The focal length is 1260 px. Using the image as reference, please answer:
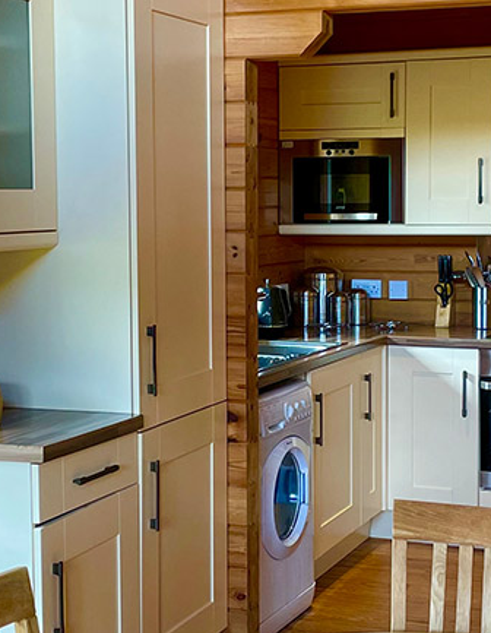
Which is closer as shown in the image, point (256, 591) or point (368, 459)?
point (256, 591)

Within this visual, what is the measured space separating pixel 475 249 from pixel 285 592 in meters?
2.11

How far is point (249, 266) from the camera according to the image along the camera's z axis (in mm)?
4074

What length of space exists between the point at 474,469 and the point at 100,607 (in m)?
2.44

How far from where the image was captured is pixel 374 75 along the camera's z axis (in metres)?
5.55

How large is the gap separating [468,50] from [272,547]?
7.84 ft

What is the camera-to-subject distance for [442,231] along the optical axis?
549 cm

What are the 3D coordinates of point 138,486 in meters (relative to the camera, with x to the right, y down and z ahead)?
(-0.30, 0.47, 3.53)

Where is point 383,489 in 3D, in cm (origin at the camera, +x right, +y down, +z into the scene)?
(61, 76, 553)

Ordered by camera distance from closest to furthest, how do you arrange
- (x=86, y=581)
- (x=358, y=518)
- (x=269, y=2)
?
(x=86, y=581) → (x=269, y=2) → (x=358, y=518)

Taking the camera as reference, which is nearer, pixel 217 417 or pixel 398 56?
pixel 217 417

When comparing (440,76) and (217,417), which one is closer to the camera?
(217,417)

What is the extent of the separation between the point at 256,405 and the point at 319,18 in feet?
4.10

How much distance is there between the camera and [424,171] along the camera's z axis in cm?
550

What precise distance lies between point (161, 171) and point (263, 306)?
6.22 feet

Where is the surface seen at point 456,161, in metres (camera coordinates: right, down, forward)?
(0.92, -0.67, 5.45)

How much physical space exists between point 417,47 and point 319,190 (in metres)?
0.79

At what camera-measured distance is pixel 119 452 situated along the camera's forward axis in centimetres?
341

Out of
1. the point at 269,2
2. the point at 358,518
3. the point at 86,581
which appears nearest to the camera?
the point at 86,581

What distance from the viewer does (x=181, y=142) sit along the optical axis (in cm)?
374

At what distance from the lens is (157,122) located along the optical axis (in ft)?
11.8

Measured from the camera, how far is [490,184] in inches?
213

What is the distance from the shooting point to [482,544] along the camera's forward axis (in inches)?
89.0
